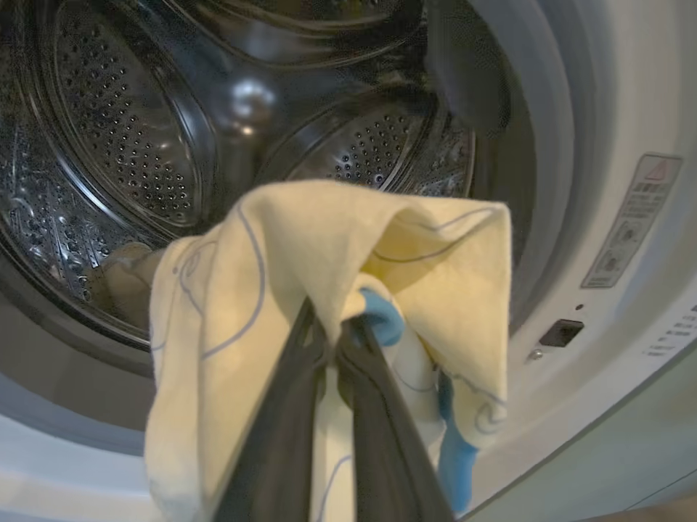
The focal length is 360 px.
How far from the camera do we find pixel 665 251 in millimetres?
194

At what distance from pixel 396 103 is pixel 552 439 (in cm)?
40.0

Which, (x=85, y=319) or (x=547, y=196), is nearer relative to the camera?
(x=547, y=196)

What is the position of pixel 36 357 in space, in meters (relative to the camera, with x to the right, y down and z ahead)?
(-0.188, 0.058, 0.202)

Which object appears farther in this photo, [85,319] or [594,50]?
[85,319]

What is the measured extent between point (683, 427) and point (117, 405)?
1.706ft

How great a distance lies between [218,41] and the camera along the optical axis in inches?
14.48

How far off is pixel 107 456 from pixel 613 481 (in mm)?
566

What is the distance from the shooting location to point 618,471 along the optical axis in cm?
42.1

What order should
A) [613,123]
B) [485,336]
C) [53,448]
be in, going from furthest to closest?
[53,448]
[613,123]
[485,336]

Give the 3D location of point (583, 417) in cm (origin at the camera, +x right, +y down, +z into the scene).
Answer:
(18.4, 12.3, 28.2)

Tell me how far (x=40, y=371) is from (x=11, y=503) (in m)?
0.12

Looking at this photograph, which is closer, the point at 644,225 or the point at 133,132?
the point at 644,225

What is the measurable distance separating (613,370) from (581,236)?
11.7 centimetres

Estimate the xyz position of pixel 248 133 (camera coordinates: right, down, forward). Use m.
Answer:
(-0.127, -0.162, 0.441)

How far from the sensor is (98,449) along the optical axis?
0.23 m

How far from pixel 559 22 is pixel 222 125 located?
0.40 metres

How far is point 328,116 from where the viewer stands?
1.465ft

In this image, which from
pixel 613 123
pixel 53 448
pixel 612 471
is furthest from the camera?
pixel 612 471

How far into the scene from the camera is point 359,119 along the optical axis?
45.7cm

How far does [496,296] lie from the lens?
0.334ft

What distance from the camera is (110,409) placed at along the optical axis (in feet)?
0.74

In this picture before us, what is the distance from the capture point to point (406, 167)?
514 mm
